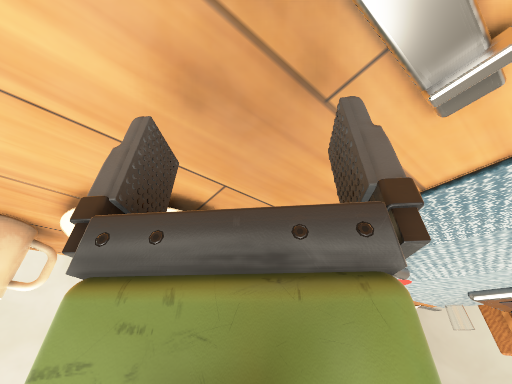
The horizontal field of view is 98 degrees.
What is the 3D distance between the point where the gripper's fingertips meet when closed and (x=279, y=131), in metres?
0.057

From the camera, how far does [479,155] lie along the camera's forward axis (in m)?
0.198

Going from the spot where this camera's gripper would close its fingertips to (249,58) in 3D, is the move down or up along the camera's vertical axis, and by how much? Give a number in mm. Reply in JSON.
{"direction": "up", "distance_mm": 46}

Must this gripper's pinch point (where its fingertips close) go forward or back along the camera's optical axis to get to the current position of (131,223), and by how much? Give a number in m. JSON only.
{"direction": "back", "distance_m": 0.055}

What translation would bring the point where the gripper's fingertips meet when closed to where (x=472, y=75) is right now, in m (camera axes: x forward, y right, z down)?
(-0.007, 0.122, -0.030)

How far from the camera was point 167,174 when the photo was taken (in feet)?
0.428

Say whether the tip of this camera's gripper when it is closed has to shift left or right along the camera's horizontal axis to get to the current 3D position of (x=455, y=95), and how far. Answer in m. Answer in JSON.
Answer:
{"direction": "right", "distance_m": 0.122}

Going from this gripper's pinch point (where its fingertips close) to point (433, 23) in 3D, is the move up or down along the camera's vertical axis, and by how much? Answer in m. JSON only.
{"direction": "up", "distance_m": 0.049}

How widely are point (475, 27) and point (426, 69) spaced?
0.023 meters

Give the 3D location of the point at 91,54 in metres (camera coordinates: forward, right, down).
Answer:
(0.130, -0.096, -0.080)

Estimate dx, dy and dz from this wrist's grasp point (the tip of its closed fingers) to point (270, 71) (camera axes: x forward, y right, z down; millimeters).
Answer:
(10, 14, -42)

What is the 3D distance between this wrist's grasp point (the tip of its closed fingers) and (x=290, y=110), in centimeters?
5.2

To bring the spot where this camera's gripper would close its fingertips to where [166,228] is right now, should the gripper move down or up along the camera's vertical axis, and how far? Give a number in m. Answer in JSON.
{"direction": "down", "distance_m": 0.044}

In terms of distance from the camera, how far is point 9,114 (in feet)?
0.542

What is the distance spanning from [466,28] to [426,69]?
21 millimetres

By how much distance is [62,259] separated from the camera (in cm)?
175.7

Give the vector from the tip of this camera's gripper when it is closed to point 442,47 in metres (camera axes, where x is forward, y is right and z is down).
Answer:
(-0.011, 0.102, -0.043)

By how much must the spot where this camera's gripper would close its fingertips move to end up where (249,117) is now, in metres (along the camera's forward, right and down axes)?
(0.039, 0.000, -0.023)

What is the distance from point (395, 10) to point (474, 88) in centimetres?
7.7

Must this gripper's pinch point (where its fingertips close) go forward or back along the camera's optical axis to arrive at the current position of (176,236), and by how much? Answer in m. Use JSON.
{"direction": "back", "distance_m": 0.060}
